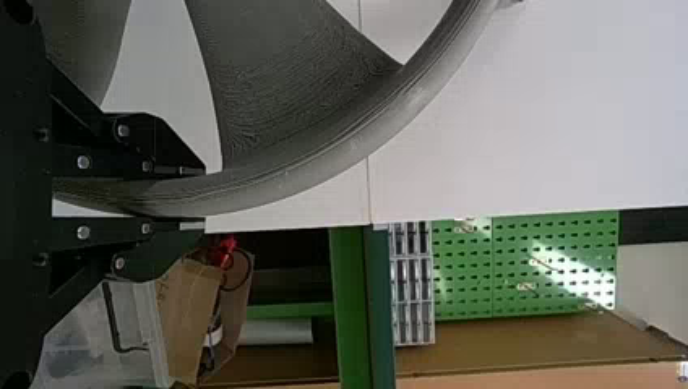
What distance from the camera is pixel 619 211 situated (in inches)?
54.40

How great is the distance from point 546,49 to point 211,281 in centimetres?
77.6

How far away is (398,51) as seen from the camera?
445mm

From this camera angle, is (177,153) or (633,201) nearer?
(177,153)

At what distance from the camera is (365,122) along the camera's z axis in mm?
117

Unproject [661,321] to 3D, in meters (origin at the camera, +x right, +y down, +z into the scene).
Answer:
(1.323, 0.521, 1.454)

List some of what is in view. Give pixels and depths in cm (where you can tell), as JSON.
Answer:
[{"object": "cardboard box", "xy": [190, 316], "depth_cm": 81.4}, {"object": "clear bin", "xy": [96, 333]}]

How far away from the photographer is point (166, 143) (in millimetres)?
128

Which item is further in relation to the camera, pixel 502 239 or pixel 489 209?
pixel 502 239

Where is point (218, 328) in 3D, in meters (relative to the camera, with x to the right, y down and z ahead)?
(-0.353, 0.362, 0.965)

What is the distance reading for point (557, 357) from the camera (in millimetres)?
1137

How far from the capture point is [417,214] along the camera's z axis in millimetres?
472

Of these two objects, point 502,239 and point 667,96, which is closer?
point 667,96

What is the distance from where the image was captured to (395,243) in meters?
1.207

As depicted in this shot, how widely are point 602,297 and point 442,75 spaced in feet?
5.474

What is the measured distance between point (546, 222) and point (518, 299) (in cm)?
32.2

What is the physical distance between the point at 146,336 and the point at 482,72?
2.811 feet

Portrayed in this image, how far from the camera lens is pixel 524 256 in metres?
1.366
